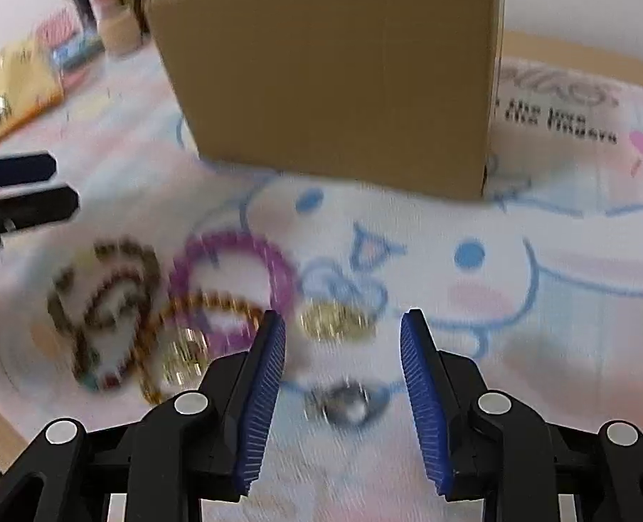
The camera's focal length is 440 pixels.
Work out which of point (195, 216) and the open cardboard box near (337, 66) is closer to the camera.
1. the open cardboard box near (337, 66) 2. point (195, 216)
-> 1. the open cardboard box near (337, 66)
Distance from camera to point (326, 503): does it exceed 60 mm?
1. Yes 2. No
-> 1. Yes
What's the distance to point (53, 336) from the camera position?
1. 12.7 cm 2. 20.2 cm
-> 2. 20.2 cm
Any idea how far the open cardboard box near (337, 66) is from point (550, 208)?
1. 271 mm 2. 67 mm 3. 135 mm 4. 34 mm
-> 3. 135 mm
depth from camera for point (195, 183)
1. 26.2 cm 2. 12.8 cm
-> 1. 26.2 cm
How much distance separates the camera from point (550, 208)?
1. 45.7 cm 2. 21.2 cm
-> 2. 21.2 cm
